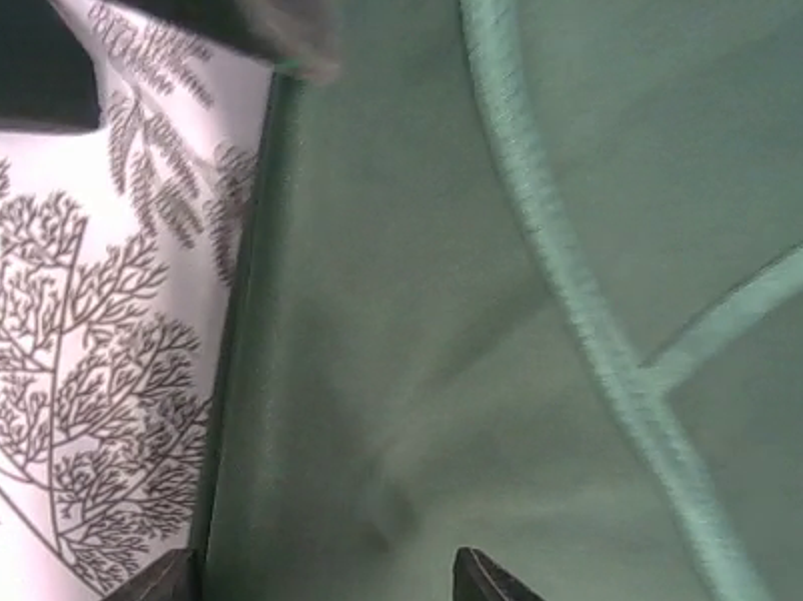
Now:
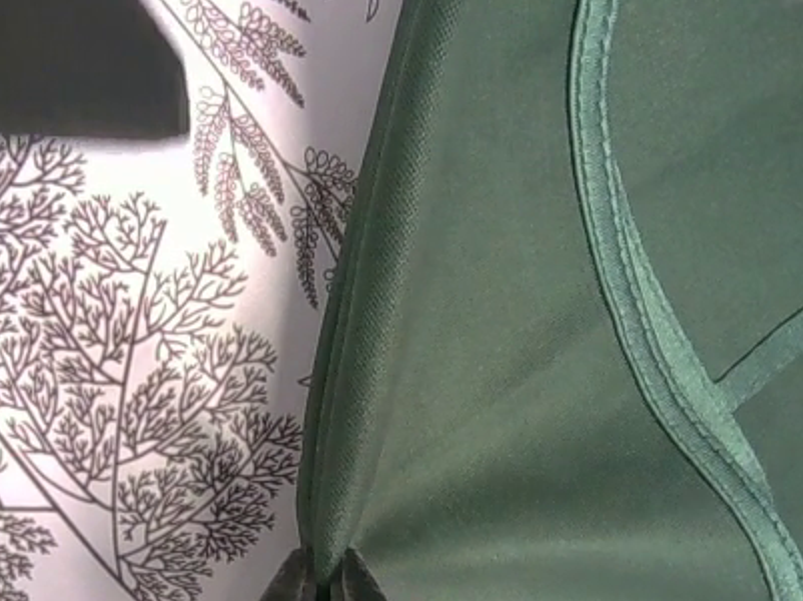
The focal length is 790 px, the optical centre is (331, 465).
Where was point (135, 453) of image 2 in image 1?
[68, 436]
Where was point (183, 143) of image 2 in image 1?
[98, 145]
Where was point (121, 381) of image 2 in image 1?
[51, 369]
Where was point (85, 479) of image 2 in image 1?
[22, 461]
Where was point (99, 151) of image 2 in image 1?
[20, 156]
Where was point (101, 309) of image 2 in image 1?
[29, 302]
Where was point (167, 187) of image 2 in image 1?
[86, 186]
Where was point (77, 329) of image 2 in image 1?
[8, 321]
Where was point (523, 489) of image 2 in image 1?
[452, 467]
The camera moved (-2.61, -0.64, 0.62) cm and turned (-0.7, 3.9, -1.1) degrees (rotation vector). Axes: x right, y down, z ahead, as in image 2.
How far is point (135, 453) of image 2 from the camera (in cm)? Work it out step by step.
Match in image 1: (68, 436)
Lens distortion: small
With the camera's turn undone = (68, 436) rotated by (0.7, -3.9, 1.1) degrees = (7, 420)
Parallax in x = 7 - 135 = -128 px
Pixels from centre = 7 - 331 = -324 px
Depth = (focal length × move right - pixels from centre × move ahead) / parallax = (790 × (-2.61) - (-324) × 0.62) / (-128) = (-2061.9 - (-200.88)) / (-128) = -1861.02 / (-128) = 14.5 cm
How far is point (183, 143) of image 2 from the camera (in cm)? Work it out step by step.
Match in image 1: (98, 145)
Lens distortion: small
With the camera's turn undone = (98, 145) rotated by (0.7, -3.9, 1.1) degrees = (43, 121)
Parallax in x = 43 - 183 = -140 px
Pixels from centre = 43 - 331 = -288 px
Depth = (focal length × move right - pixels from centre × move ahead) / parallax = (790 × (-2.61) - (-288) × 0.62) / (-140) = (-2061.9 - (-178.56)) / (-140) = -1883.34 / (-140) = 13.5 cm
